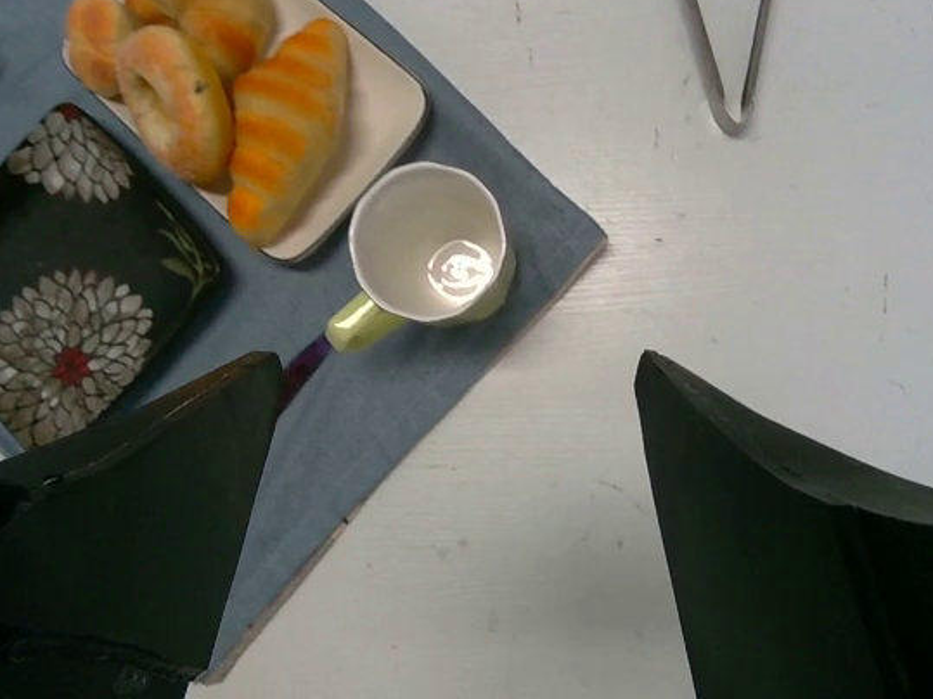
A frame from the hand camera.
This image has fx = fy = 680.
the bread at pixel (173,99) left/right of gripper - left
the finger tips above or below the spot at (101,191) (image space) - below
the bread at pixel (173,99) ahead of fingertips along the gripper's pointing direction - 26.4 cm
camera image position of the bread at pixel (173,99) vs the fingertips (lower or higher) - higher
